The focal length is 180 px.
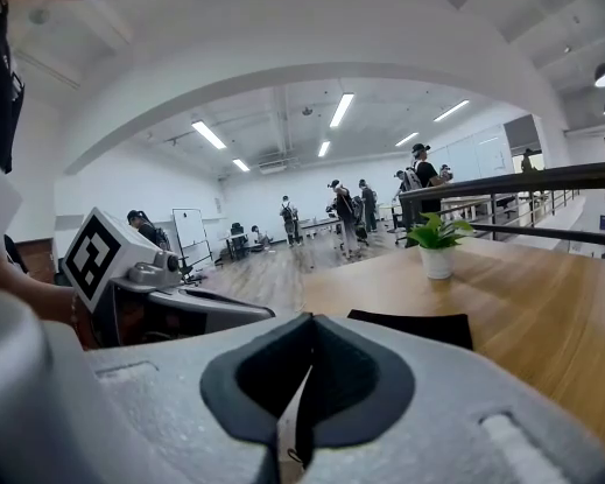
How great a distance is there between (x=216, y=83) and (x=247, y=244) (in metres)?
4.964

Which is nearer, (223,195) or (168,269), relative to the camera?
(168,269)

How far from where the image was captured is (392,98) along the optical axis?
3110 mm

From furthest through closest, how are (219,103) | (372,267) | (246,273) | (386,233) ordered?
1. (386,233)
2. (246,273)
3. (219,103)
4. (372,267)

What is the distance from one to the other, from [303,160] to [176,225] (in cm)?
403.5

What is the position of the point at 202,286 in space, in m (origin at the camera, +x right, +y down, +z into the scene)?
(-2.028, 0.919, 3.314)

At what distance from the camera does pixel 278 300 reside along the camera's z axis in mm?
2257

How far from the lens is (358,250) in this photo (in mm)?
3307

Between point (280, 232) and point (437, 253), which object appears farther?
point (280, 232)

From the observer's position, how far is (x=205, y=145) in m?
3.774

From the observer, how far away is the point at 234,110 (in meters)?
2.897

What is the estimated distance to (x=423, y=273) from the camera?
49.2 cm

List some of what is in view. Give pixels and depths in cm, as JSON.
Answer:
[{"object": "bag", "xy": [416, 328], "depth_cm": 28.0}]

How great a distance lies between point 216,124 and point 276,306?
371.8 cm

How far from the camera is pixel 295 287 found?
2.529 m

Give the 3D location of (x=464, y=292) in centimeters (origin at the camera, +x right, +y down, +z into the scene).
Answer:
(38.9, 13.0, 33.0)

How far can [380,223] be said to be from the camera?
5.199m

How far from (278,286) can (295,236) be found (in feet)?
8.338
